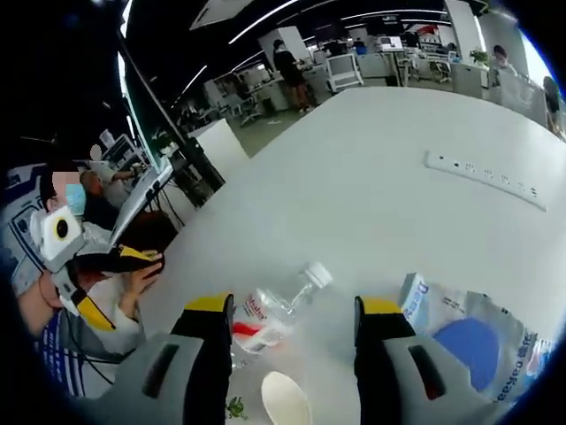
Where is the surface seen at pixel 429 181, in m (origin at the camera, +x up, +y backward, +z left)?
(0.055, -0.236, -0.220)

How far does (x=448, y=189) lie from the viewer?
0.685 feet

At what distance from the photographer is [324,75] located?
2.48 metres

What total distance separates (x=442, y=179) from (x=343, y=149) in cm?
22.1

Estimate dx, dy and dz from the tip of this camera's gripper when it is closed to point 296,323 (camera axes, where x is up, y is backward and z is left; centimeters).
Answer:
(-6.7, -5.9, 0.6)

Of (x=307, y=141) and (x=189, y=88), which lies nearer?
(x=307, y=141)

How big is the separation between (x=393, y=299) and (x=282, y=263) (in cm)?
15.1

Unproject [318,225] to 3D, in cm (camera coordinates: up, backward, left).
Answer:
(-1.5, -27.1, -3.9)

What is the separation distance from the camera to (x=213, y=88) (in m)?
4.04

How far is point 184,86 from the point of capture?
3.65m

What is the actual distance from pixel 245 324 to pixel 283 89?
410.5 cm

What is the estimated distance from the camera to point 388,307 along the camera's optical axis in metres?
0.08

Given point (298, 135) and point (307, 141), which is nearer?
point (307, 141)

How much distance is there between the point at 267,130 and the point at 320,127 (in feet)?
9.71

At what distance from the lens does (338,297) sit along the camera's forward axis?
7.46 inches

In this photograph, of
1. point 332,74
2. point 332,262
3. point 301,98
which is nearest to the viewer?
point 332,262

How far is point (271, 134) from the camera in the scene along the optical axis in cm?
287.9

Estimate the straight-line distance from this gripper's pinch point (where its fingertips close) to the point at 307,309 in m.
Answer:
0.09

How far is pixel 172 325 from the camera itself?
0.782ft

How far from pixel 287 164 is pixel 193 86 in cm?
560.9

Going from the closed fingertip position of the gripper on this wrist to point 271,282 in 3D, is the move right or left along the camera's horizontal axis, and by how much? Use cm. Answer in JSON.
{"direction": "left", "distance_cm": 3.9}

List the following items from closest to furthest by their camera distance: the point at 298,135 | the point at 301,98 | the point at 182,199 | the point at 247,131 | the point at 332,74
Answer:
the point at 298,135 → the point at 182,199 → the point at 332,74 → the point at 301,98 → the point at 247,131

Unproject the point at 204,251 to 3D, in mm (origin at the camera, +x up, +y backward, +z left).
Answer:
(-70, -335, 171)

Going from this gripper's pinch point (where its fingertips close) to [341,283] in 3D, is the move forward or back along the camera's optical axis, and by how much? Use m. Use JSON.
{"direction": "forward", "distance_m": 0.072}

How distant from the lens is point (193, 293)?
0.894 feet

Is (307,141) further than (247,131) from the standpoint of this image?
No

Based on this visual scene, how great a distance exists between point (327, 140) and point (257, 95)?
4482 mm
